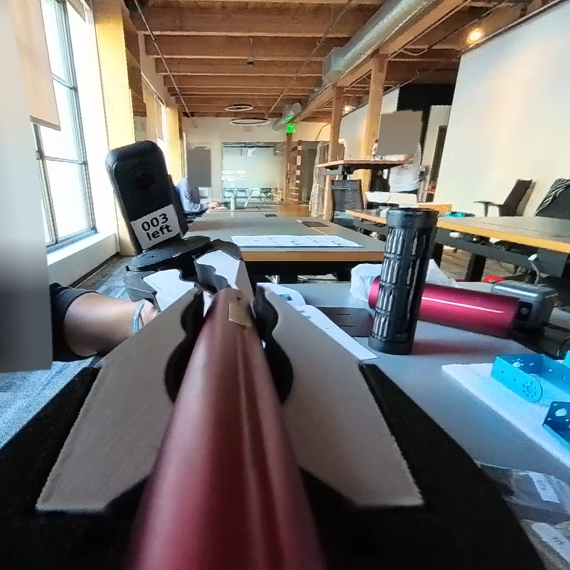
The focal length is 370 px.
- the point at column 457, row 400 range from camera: 0.39 metres
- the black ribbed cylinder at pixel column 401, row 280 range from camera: 0.48 metres
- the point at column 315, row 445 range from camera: 0.07 metres
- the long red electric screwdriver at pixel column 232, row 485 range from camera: 0.05 metres
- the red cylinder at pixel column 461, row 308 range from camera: 0.58 metres
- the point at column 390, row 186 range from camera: 3.99 metres
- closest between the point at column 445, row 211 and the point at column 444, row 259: the point at column 445, row 211
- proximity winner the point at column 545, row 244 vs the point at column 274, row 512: the point at column 274, row 512
